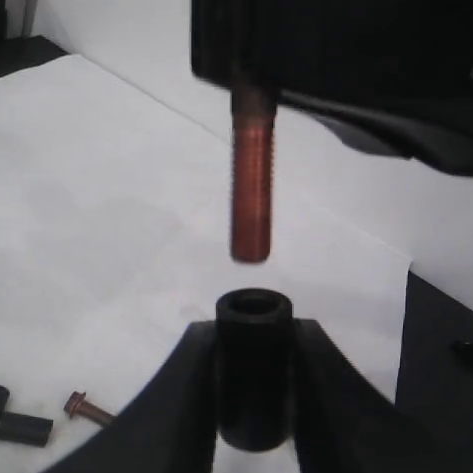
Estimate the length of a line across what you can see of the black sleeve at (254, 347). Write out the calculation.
Real size ≈ 3.4 cm
Endpoints: (254, 288), (254, 451)
Size in the image = 451 - 288 = 163 px
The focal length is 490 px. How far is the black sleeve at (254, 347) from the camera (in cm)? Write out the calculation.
Depth = focal length * real size / size in the image = 490 * 3.4 / 163 = 10.2 cm
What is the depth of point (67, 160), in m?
0.55
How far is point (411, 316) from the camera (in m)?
0.60
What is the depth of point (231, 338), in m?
0.10
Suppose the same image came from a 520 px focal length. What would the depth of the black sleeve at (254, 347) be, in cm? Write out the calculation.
Depth = focal length * real size / size in the image = 520 * 3.4 / 163 = 10.8 cm
